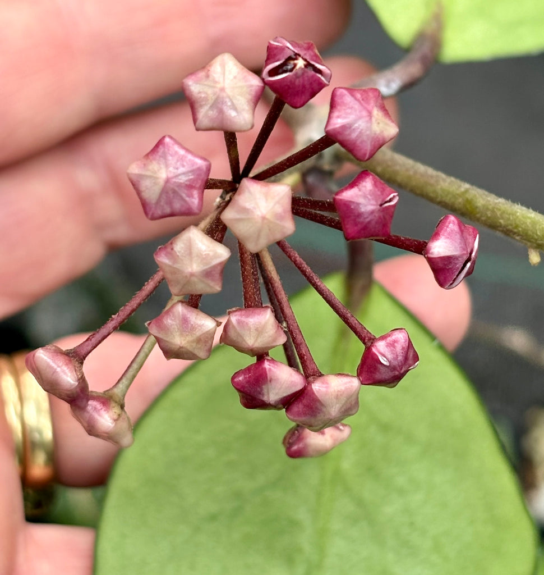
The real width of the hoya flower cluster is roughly 0.050 m.
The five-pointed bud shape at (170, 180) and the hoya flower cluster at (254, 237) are 0.012 m apart.
